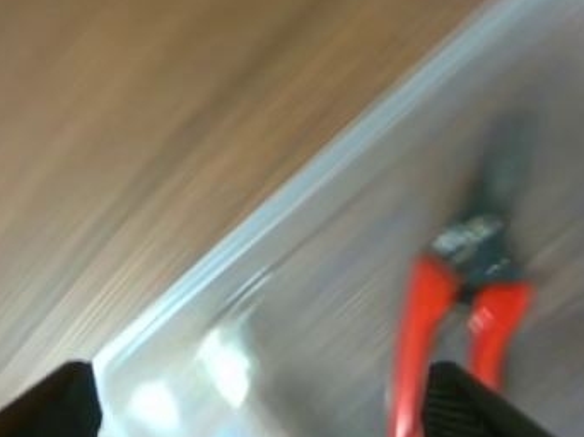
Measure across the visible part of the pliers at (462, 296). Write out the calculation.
Real size ≈ 5.0 cm
Edge pixels: (410, 283), (522, 311)
Size in pixels = sqrt((522 - 410)^2 + (311 - 283)^2) = 115 px
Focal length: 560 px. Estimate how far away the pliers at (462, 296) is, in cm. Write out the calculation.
Distance from the camera = focal length * real size / size in pixels = 560 * 5.0 / 115 = 24.3 cm
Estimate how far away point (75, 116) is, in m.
0.30
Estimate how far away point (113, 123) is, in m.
0.29
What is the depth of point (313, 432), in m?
0.27
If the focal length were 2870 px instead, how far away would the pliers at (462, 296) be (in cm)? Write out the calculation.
Distance from the camera = focal length * real size / size in pixels = 2870 * 5.0 / 115 = 124.8 cm
